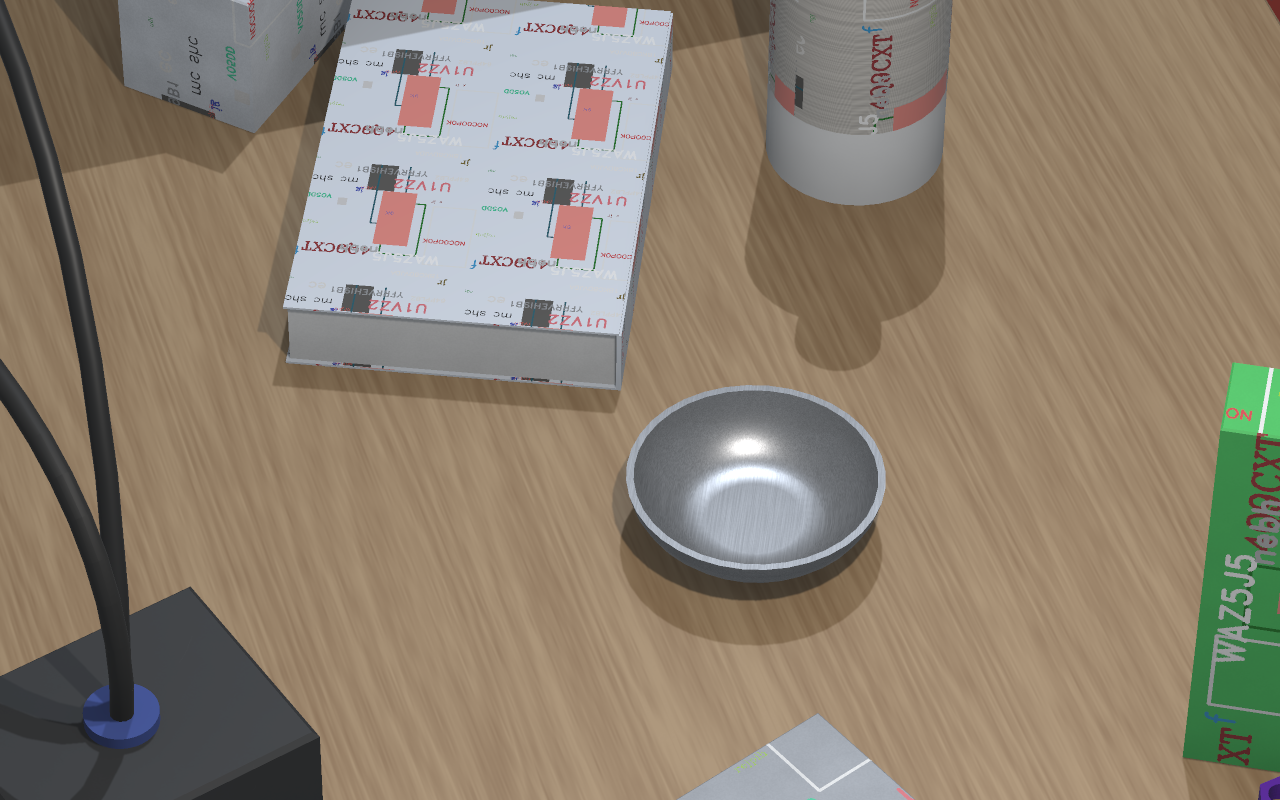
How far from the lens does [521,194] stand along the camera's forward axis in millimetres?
2294

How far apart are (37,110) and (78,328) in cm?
7.8

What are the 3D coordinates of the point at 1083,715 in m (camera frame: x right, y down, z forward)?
(0.171, 0.122, 2.132)

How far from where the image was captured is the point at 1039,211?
2.337 metres

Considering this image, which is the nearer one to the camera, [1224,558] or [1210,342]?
[1224,558]

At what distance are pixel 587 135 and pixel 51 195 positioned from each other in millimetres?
431

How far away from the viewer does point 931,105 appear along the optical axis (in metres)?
2.319

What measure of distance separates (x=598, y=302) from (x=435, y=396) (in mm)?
77

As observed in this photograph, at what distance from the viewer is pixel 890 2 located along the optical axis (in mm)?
2261

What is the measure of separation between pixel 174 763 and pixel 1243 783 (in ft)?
1.387

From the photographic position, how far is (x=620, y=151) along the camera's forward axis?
7.592 feet

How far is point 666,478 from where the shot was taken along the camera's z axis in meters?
2.207

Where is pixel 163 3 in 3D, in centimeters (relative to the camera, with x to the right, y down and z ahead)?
(-20.2, -16.8, 234.1)

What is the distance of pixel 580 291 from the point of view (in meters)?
2.253

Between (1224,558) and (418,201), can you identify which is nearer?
(1224,558)

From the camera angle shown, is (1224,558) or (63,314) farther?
(63,314)

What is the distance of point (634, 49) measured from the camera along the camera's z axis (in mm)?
2360
